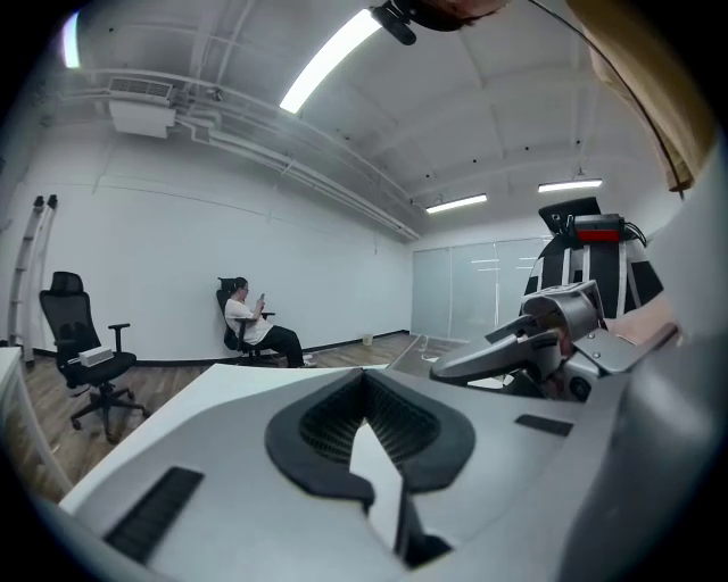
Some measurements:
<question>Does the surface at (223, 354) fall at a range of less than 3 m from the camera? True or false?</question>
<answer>true</answer>
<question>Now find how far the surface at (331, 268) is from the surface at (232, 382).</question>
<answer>2.79 m</answer>
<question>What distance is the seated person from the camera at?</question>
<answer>1.69 m</answer>
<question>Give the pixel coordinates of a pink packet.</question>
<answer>can't see any pink packet</answer>
